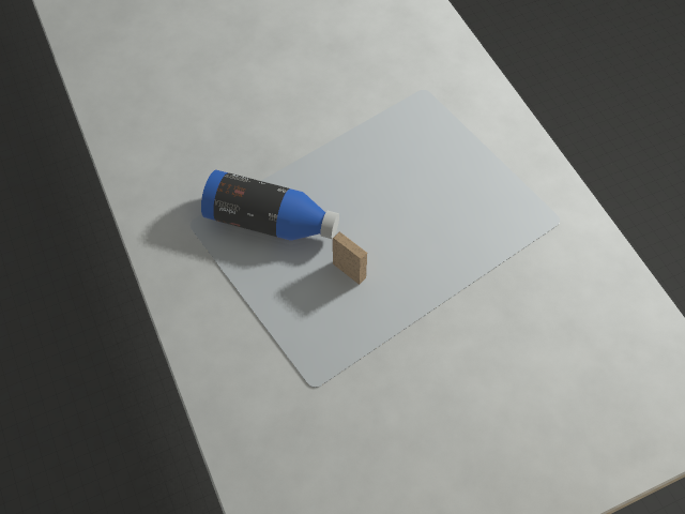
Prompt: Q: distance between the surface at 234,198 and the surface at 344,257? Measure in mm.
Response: approximately 139 mm

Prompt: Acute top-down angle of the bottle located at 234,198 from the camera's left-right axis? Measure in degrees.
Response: approximately 17 degrees

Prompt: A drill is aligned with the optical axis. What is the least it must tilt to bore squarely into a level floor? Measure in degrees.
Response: approximately 31 degrees

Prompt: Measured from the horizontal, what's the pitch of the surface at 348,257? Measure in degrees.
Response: approximately 89 degrees

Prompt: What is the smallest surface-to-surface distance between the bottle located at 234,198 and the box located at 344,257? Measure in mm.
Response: approximately 13 mm

